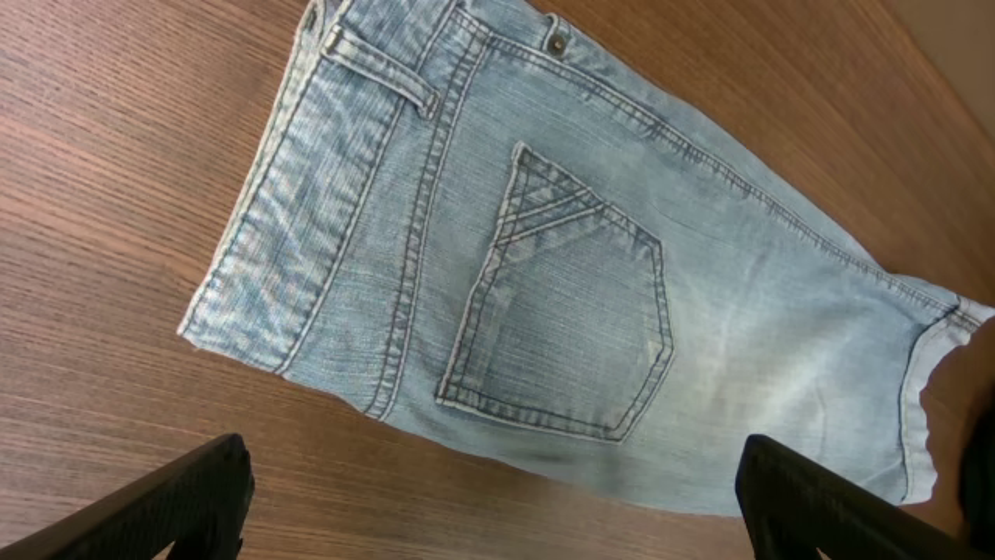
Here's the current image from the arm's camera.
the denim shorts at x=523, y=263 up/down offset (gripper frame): 3.0 cm down
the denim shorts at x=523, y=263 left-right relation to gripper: right
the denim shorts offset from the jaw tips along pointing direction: 15.8 cm
